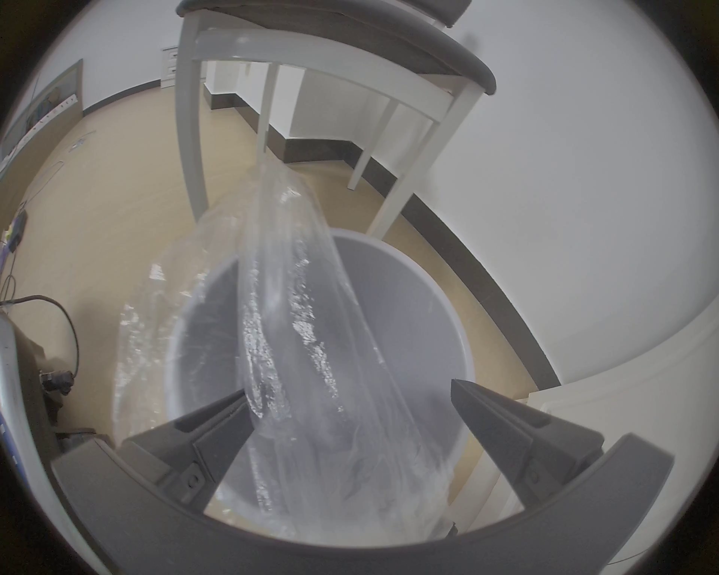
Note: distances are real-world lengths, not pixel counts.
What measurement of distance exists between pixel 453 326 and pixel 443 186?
1.762 ft

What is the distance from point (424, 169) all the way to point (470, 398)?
0.926 feet

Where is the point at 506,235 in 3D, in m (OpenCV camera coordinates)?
(0.425, -0.152, 0.464)

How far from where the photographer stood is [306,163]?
645 millimetres

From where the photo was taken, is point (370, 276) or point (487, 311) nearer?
point (370, 276)

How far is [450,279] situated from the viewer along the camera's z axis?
0.603 m

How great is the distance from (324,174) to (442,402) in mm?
748

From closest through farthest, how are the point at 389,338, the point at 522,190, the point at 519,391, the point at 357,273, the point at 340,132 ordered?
1. the point at 357,273
2. the point at 389,338
3. the point at 522,190
4. the point at 519,391
5. the point at 340,132

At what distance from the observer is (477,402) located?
0.066 metres

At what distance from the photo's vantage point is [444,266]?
0.626 metres

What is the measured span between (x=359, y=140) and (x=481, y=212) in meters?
0.544

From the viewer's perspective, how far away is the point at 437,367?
0.581 feet

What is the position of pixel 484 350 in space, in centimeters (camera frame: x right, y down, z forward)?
(37.7, 18.7, 50.3)

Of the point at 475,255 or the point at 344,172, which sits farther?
the point at 344,172

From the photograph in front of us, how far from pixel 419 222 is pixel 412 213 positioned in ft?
0.136

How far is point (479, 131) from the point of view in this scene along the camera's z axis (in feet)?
1.258

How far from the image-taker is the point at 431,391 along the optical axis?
6.71 inches

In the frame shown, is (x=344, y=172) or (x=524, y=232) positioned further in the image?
(x=344, y=172)

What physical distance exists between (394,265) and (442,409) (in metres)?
0.144

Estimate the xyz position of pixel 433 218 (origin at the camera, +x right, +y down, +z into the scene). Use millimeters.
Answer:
(251, -234, 605)

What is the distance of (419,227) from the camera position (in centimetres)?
65.4

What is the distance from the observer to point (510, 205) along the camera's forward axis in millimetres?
421

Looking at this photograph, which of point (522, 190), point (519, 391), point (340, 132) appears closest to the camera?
point (522, 190)
